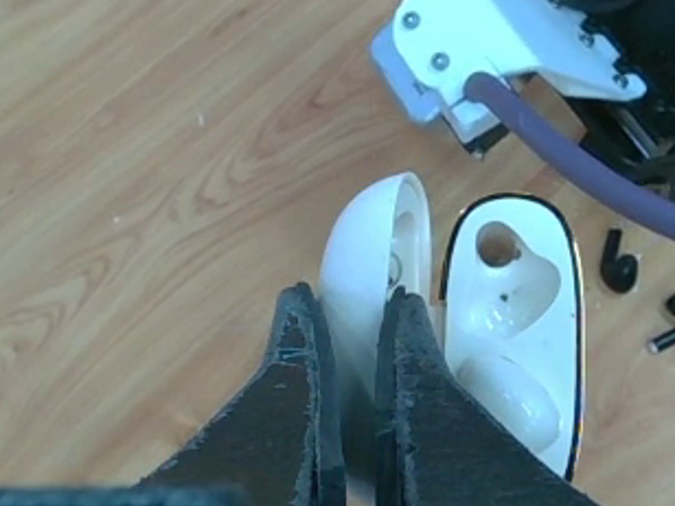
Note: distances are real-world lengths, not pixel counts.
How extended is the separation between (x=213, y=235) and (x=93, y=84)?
0.109m

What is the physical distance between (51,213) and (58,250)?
0.020 metres

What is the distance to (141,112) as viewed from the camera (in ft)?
1.576

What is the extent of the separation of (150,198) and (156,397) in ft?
0.319

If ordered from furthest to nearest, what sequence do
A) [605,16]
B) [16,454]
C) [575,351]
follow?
[16,454]
[605,16]
[575,351]

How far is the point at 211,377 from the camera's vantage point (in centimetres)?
43.0

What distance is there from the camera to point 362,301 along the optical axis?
139mm

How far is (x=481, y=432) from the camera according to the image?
0.314 ft

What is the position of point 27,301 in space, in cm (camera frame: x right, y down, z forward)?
(-14.6, 2.2, 45.4)

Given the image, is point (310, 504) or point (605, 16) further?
point (605, 16)

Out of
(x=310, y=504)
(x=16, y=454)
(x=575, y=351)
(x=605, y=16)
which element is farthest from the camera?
(x=16, y=454)

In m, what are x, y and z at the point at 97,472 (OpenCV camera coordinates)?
(-0.104, 0.095, 0.424)

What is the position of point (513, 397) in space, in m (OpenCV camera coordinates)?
(0.027, 0.022, 0.144)

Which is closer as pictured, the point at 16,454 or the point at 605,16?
the point at 605,16

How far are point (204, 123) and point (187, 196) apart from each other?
3.9cm

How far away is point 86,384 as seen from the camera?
437 millimetres

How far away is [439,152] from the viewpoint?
45.2 cm

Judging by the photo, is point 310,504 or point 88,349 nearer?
point 310,504

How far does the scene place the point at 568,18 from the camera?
1.050 feet

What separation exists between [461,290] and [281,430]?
0.064m

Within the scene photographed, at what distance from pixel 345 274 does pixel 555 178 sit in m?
0.316

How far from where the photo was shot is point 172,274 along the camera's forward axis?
1.473ft

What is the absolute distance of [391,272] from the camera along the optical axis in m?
0.142
